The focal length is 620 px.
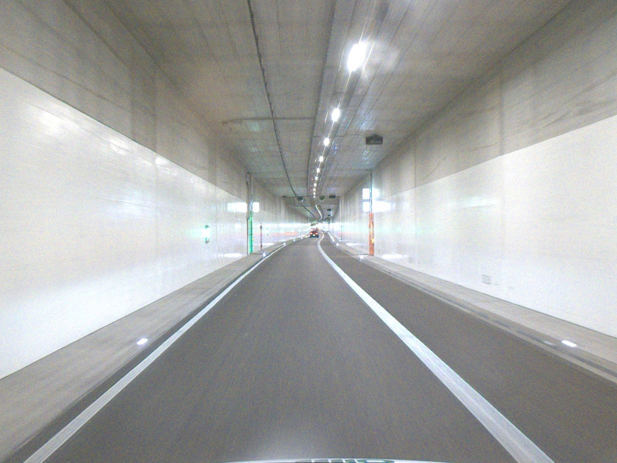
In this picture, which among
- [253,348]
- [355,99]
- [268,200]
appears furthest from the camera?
[268,200]

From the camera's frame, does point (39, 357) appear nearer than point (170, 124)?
Yes

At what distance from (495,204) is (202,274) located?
9627 millimetres

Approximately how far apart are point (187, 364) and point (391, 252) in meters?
22.9

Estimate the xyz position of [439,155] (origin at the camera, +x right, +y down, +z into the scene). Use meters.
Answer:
(4.13, -2.30, 19.65)

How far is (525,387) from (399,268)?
20002 millimetres

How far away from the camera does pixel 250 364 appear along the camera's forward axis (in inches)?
291

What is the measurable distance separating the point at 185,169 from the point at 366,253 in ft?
83.4

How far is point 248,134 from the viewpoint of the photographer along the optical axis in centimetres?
2295

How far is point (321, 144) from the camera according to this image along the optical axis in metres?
25.9

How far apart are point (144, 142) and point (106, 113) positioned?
8.24 ft

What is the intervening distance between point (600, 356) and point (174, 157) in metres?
10.7

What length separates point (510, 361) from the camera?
774 centimetres

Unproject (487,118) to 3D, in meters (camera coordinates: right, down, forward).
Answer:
(4.21, -2.55, 14.63)

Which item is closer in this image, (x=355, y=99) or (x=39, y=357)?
(x=39, y=357)

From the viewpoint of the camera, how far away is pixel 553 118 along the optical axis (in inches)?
430

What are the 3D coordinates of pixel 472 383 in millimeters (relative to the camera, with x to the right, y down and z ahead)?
(1745, 1541, 6611)

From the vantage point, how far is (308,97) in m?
16.8

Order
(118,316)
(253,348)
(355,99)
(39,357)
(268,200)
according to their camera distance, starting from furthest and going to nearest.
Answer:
(268,200) → (355,99) → (118,316) → (253,348) → (39,357)

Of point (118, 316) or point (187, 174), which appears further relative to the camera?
point (187, 174)

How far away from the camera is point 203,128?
65.6 feet

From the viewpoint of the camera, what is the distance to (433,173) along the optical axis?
20500 millimetres

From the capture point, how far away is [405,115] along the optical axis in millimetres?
19383
